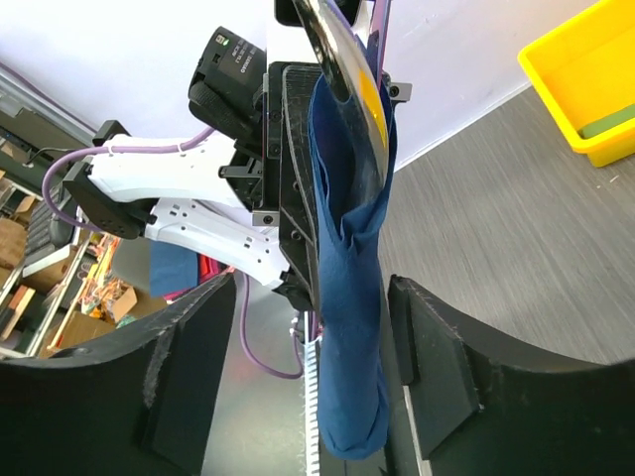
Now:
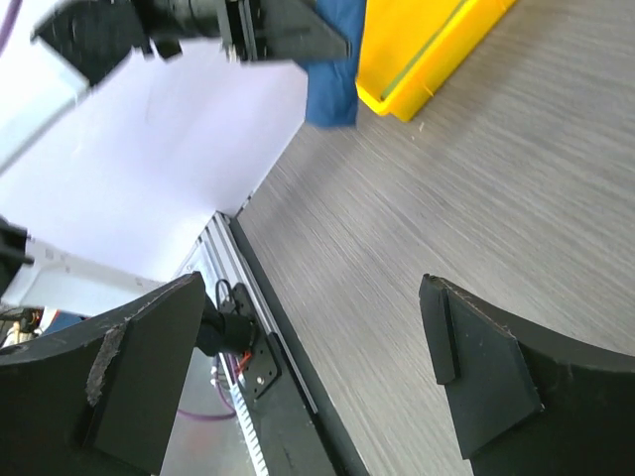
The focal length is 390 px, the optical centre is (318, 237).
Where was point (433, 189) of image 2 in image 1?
[602, 249]
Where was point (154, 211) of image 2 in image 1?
hidden
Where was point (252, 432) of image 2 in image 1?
[314, 392]
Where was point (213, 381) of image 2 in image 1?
[292, 330]
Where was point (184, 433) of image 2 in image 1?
[247, 362]
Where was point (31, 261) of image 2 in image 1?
moved
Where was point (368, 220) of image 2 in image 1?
[511, 250]
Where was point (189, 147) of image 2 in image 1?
hidden
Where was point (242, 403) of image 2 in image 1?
[313, 361]
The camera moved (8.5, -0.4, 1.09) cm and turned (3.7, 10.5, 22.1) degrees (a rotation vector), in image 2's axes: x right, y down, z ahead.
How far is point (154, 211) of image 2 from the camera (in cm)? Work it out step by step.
In image 1: hidden, so can't triangulate
Depth ~ 76.1 cm
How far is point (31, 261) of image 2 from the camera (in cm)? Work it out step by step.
In image 1: it moved, so can't triangulate
Depth ~ 38.6 cm
